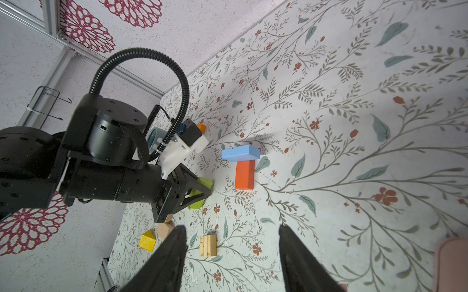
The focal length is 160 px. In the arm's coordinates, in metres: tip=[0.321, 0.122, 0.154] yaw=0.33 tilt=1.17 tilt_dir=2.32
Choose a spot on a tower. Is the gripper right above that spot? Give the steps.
Tower: pixel (244, 164)
Where the gripper would land: (319, 238)
Gap right in the image ≈ -0.089 m
Gap up in the image ≈ 0.104 m
Image right, in the arm's axes = (cos(yaw), sin(yaw)) = (cos(0.33), sin(0.33)) = (0.946, 0.324)
Image up, in the arm's axes = (-sin(yaw), cos(yaw)) = (-0.324, 0.946)
Move = gap right · image right + gap up · image up = -0.089 · (0.946, 0.324) + 0.104 · (-0.324, 0.946) = (-0.118, 0.070) m
Target = tip + move = (0.321, 0.122) + (-0.118, 0.070) = (0.203, 0.192) m
Length of the move = √((-0.118)² + 0.070²) = 0.137 m
Lined up (within 0.02 m)? 0.137 ≥ 0.02, so no
